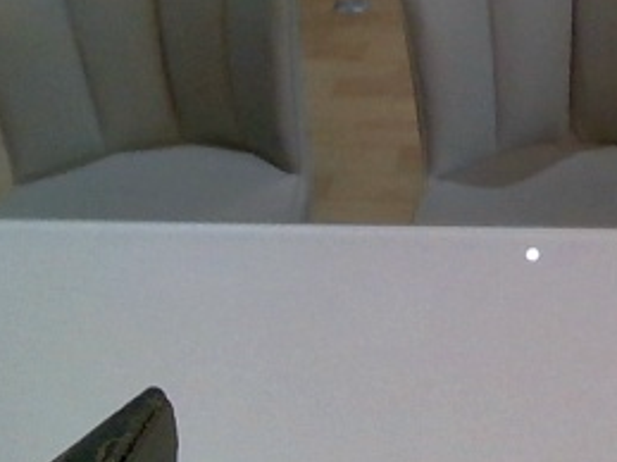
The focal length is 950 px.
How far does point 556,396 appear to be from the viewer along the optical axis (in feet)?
1.98

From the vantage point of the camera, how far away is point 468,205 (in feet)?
4.15

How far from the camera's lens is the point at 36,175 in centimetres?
147.8

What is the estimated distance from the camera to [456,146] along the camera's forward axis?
4.290 feet

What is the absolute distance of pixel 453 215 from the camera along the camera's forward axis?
4.117ft

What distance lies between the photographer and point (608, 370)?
616 mm

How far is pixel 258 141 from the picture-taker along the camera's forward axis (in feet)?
4.64

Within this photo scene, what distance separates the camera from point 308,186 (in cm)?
143.1
